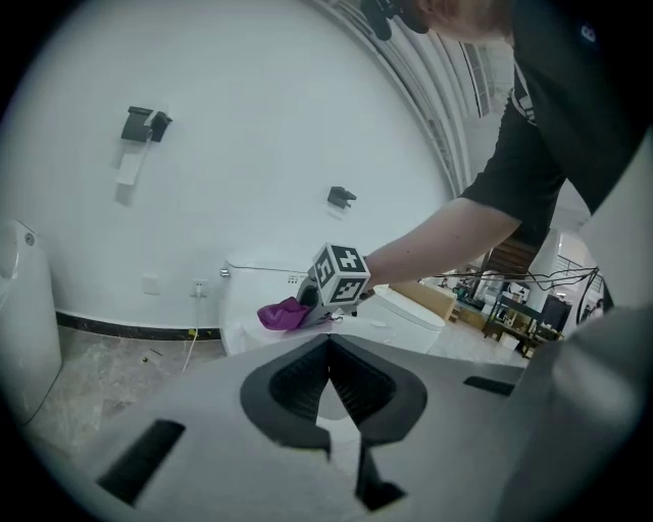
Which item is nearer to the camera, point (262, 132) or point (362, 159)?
point (262, 132)

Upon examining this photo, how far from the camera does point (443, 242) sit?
208 millimetres

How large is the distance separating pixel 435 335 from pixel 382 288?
59.8 centimetres

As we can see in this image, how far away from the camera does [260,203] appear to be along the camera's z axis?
746 millimetres

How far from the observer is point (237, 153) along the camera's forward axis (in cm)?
58.9

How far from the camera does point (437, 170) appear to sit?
79.27 inches

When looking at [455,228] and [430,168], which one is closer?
[455,228]

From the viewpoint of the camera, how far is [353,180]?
1067mm

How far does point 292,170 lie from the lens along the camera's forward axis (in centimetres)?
78.6

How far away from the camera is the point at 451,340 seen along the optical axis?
1763 millimetres

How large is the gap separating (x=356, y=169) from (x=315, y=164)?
14.30 inches

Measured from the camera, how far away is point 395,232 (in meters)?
1.65

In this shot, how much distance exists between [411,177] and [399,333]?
168.1 centimetres

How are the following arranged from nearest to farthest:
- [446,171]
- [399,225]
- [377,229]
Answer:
[377,229] → [399,225] → [446,171]

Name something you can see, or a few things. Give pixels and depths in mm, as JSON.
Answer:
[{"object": "cloth", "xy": [284, 313], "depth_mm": 293}]

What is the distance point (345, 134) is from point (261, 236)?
0.90 m

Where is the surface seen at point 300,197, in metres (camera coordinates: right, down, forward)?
(-0.155, -0.380, 0.871)

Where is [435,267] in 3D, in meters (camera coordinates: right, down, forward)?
(0.180, 0.011, 0.225)
